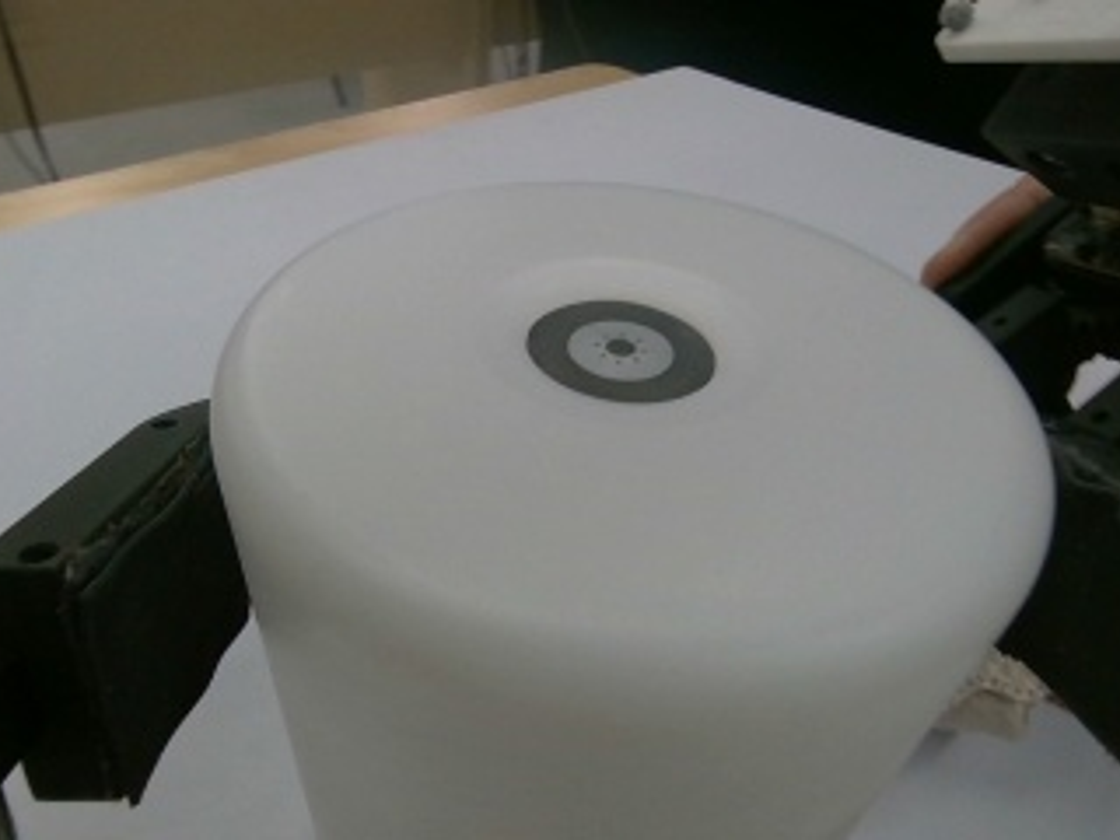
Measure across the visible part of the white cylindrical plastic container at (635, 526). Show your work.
Physical size ≈ 6.6 cm
Edges: (229, 512), (1051, 512)
Size in pixels = 1051 − 229 = 822 px
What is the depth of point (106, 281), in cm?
31.3
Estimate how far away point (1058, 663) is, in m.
0.076
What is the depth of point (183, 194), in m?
0.380
